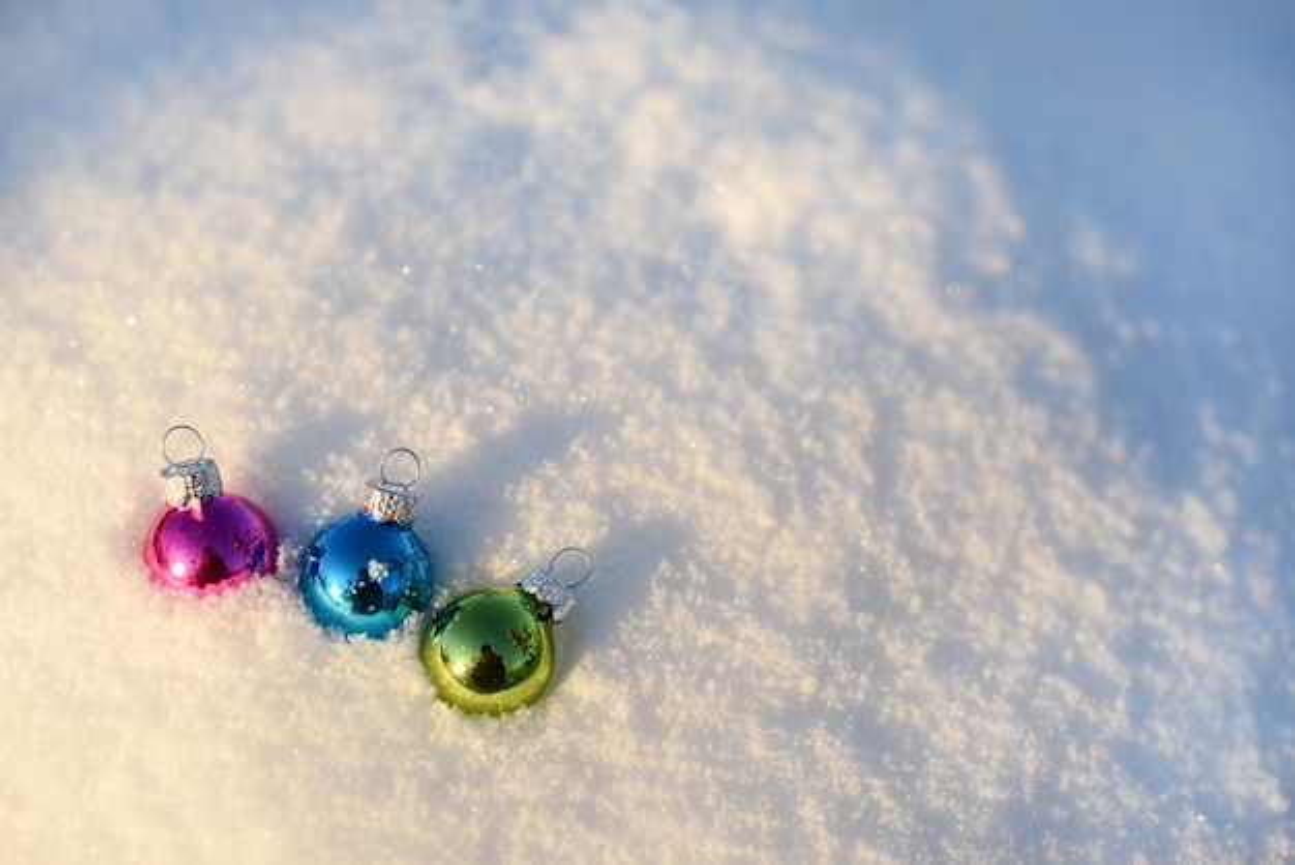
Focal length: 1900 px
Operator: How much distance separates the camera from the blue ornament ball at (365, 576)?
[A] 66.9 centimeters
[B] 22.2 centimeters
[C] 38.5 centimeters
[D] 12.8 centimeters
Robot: C
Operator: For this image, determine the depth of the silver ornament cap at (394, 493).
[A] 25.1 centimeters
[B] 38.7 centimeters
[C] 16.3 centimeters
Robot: B
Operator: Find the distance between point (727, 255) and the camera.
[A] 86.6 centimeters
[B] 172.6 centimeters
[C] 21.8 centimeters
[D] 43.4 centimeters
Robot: D
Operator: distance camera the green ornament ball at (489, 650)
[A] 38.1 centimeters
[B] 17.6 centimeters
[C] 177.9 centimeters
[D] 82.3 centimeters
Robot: A
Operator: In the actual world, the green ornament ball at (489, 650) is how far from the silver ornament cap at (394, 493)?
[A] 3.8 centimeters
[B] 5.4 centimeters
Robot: A
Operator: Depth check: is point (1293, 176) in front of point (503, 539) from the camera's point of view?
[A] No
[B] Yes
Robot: A
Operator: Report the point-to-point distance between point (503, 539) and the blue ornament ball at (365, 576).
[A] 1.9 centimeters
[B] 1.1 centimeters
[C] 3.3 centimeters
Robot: C
